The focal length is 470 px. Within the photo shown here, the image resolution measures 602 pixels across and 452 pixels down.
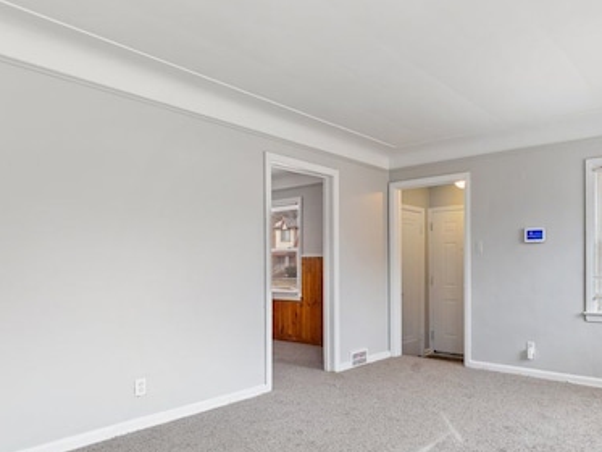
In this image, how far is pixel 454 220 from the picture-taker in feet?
20.3

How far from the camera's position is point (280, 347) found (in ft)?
21.5

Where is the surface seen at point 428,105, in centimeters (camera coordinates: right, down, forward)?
(109, -101, 397)

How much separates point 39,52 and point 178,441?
2.51m

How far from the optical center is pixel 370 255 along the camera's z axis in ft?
17.8

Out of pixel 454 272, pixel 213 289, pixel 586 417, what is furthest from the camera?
pixel 454 272

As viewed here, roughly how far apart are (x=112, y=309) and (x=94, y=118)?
125 cm

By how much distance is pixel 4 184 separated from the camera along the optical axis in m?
3.06

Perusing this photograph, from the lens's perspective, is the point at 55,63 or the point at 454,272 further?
the point at 454,272

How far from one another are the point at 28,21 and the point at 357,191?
3246 millimetres

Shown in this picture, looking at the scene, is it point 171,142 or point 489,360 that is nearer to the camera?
point 171,142

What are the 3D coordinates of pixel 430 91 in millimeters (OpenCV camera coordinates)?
(1017, -1041, 3645)

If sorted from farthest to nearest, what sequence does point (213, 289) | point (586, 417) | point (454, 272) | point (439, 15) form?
point (454, 272) > point (213, 289) > point (586, 417) > point (439, 15)

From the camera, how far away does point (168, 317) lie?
3694 mm

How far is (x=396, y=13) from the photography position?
258 cm

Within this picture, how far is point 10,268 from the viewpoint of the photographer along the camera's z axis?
304 cm

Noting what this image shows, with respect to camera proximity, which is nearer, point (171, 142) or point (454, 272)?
point (171, 142)

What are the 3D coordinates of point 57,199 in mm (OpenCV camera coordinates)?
(-1449, -144, 3240)

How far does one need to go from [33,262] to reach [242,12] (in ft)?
6.23

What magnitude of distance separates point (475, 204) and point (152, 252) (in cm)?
321

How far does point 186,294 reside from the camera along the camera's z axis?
3.80 m

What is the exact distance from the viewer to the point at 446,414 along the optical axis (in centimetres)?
340

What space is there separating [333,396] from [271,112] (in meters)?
2.54
